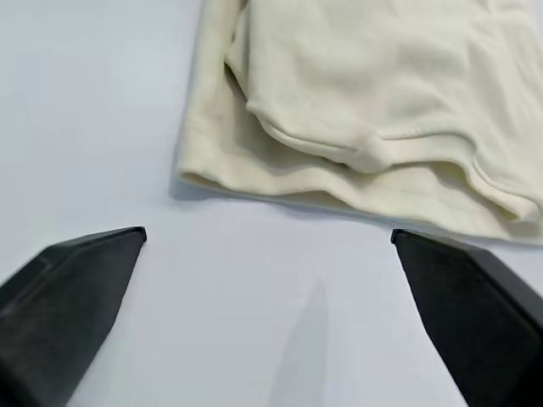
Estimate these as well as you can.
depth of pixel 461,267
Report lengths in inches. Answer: 2.5 inches
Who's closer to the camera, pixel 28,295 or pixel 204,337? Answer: Pixel 28,295
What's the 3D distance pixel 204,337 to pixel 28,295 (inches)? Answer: 2.7 inches
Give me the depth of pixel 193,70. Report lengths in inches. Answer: 4.7 inches
